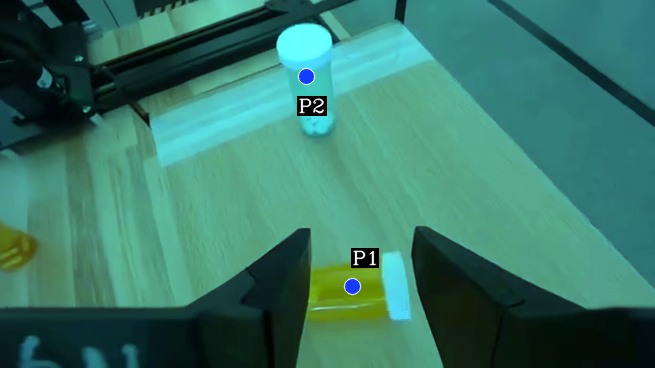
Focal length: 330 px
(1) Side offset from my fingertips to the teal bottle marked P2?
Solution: left: 0.9 in
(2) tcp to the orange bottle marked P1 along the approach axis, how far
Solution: 1.0 in
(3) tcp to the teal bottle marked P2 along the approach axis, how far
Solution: 3.0 in
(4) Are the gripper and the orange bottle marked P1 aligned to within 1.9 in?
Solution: yes
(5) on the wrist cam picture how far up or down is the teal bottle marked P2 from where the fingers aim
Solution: up: 1.9 in
